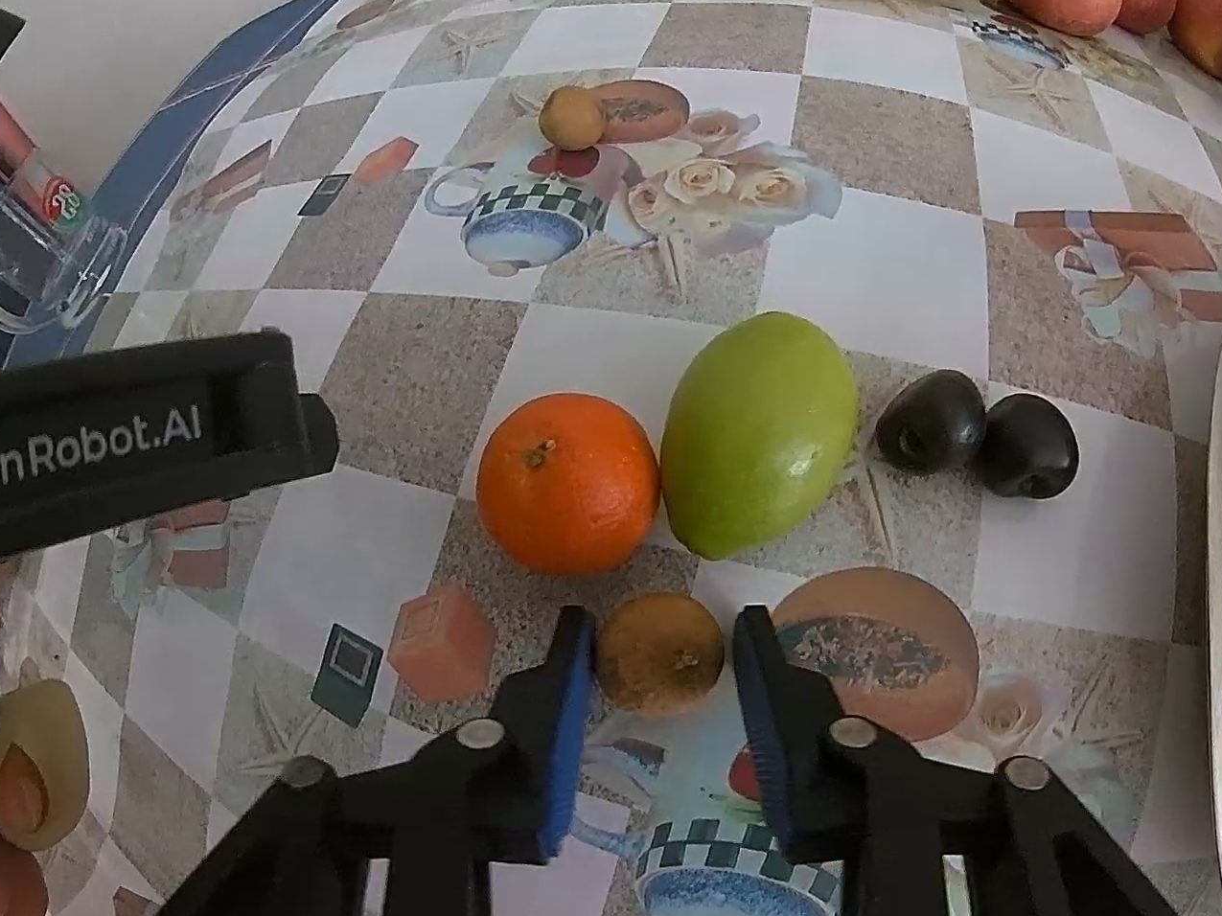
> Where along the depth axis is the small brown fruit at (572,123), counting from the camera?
17.2 centimeters
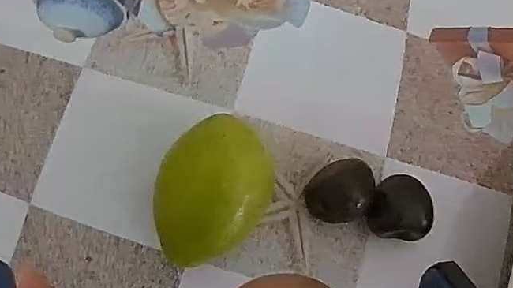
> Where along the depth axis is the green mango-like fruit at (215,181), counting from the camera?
15.4 centimeters
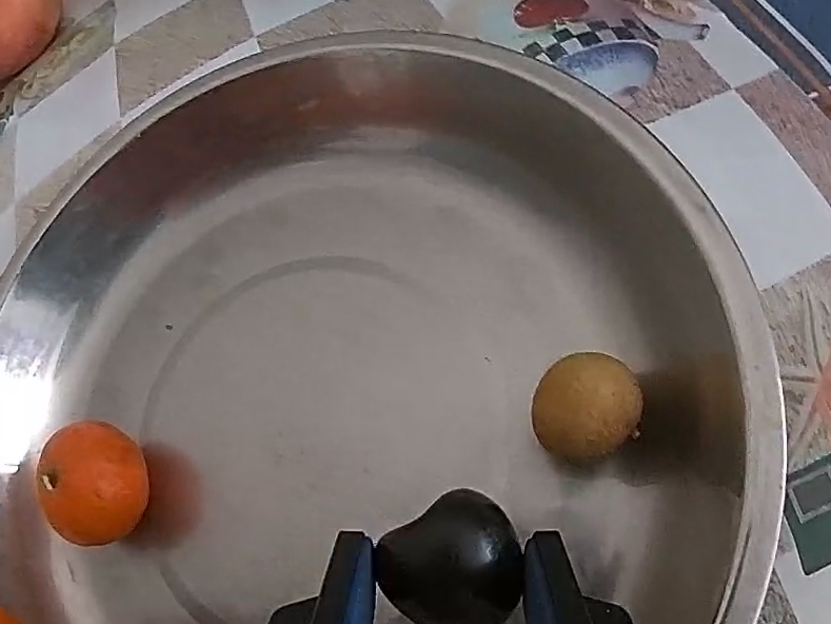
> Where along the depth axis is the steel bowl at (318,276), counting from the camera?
18.6 centimeters
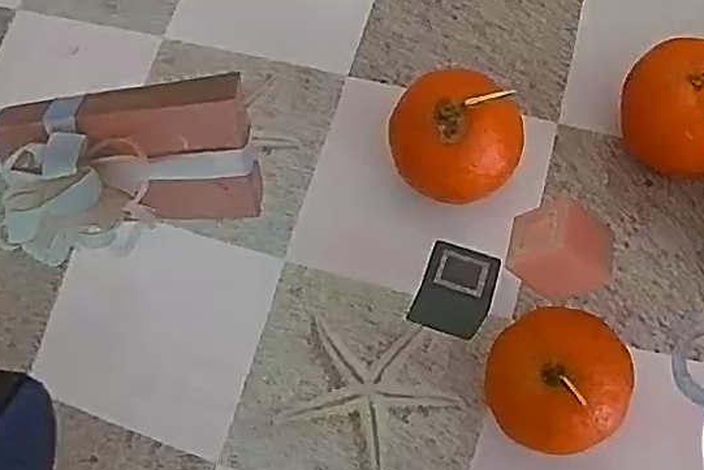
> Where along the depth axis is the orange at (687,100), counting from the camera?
19.9 centimeters
